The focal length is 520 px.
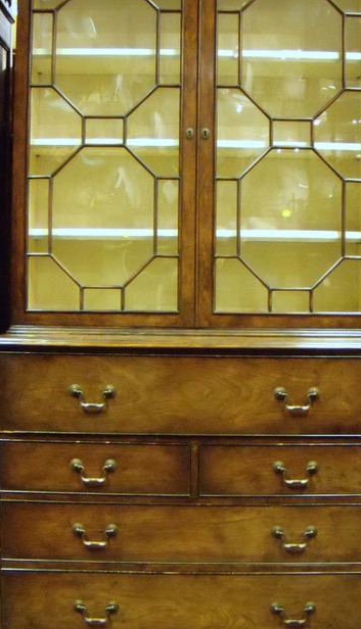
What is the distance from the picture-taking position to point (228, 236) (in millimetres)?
1664

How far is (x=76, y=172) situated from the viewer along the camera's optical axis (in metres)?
1.70

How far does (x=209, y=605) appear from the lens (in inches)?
63.2

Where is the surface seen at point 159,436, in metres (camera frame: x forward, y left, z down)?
(1.58, 0.06, 0.37)

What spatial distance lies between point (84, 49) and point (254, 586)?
1789mm

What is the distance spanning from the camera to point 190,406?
61.7 inches

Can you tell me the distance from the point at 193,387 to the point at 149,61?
3.46 ft

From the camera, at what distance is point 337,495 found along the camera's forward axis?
1593mm

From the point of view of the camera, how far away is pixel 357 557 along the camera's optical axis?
5.25ft

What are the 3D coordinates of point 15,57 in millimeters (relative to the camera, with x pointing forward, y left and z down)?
(1622, 520, -813)

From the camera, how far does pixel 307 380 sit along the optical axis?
157 cm

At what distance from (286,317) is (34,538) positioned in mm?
1029

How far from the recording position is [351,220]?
1.67 metres

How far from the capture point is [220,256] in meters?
1.65

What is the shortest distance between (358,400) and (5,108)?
155 cm

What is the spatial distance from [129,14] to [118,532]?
165cm

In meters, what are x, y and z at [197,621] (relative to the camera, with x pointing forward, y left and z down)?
(1.61, -0.05, 0.93)

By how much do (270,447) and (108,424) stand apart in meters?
0.49
